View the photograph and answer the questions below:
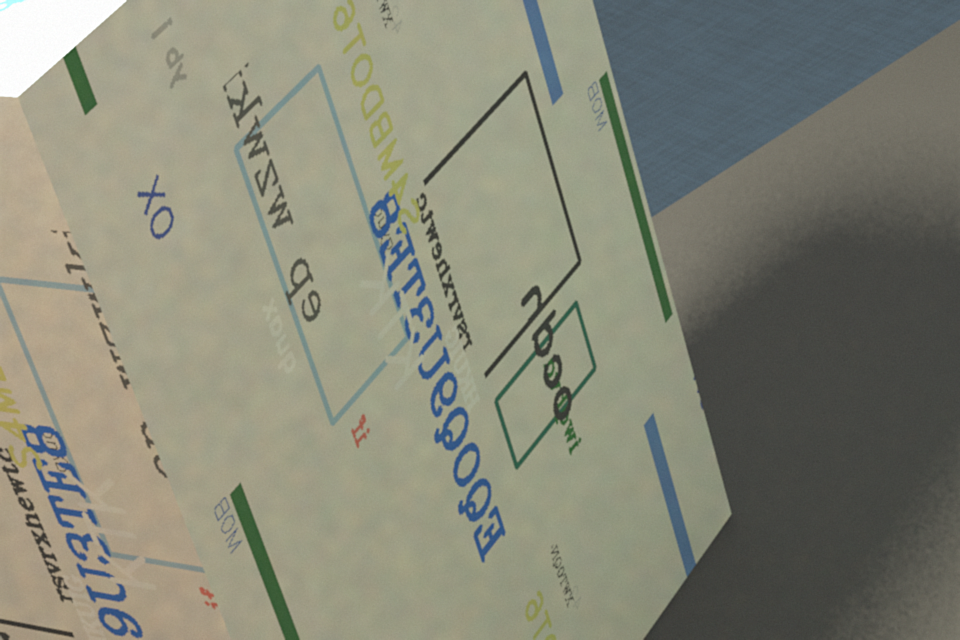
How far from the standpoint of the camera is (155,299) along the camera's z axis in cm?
51.9

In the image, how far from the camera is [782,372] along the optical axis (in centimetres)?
74.9

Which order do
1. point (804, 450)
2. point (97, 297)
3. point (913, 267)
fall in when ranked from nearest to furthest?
1. point (97, 297)
2. point (804, 450)
3. point (913, 267)

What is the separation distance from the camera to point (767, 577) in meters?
0.682

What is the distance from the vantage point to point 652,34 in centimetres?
233.2

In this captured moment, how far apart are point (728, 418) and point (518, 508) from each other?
0.127 m

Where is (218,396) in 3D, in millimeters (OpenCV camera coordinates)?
(-47, 14, 536)

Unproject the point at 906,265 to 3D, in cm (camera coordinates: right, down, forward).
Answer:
(11.1, -1.4, 77.4)

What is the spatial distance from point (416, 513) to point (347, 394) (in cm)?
3.6

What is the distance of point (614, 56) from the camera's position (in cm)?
231.8

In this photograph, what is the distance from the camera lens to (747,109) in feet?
7.198

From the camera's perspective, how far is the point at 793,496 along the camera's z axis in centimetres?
70.5

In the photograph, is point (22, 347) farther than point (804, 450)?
No

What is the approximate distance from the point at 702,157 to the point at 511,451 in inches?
60.92

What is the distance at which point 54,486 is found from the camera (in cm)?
54.5

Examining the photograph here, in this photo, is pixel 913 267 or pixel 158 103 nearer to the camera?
pixel 158 103

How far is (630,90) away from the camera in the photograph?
2.265 metres

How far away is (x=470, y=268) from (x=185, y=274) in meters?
0.091

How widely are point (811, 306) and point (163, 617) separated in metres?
0.268

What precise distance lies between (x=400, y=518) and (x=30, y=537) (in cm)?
7.5

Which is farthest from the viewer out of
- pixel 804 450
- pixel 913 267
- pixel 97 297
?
pixel 913 267

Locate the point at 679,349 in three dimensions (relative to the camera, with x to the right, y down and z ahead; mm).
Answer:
(45, 7, 676)
